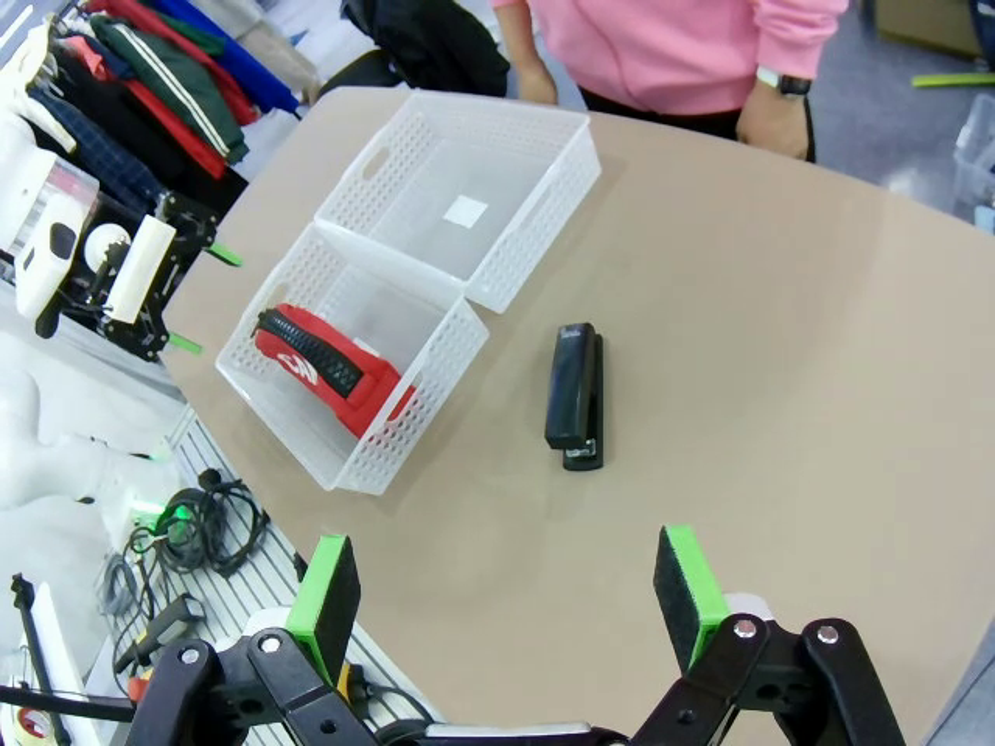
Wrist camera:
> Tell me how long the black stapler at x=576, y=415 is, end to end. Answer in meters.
Around 0.118 meters, longest side.
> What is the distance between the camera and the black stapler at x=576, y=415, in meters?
The depth is 0.412 meters.
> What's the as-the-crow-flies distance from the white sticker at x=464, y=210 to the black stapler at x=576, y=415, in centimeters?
They're about 33.0 centimeters apart.
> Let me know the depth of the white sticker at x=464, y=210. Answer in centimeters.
I'd estimate 63.5 centimeters.
